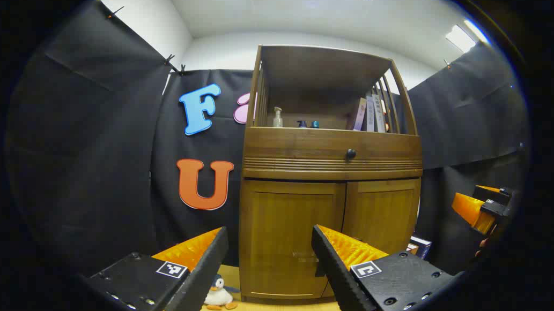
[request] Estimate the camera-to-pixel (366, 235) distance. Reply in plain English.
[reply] Looking through the camera, pixel (366, 235) is about 370 mm away.
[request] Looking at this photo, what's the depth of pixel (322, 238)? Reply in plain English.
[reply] The range from the camera to pixel (322, 238) is 120 mm.
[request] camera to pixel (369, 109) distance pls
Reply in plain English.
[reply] From where the picture was taken, pixel (369, 109) is about 644 mm away.
